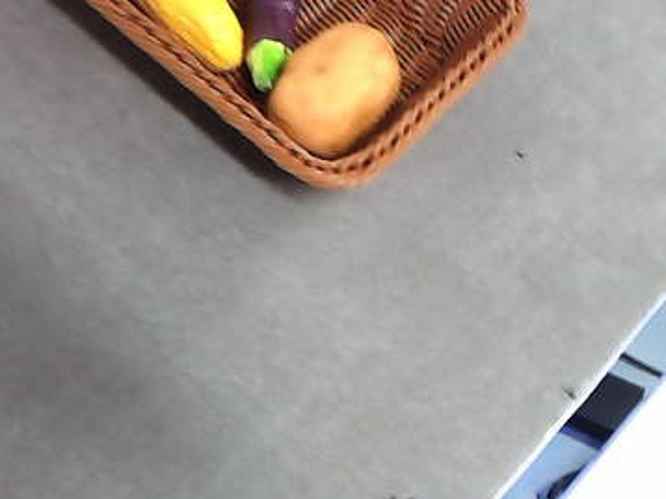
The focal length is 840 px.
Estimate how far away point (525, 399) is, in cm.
48.8
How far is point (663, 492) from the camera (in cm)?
48.9
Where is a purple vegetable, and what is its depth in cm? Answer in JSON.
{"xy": [278, 12], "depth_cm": 49.7}
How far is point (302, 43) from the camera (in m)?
0.530
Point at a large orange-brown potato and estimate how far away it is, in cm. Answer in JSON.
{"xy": [335, 88], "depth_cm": 46.9}
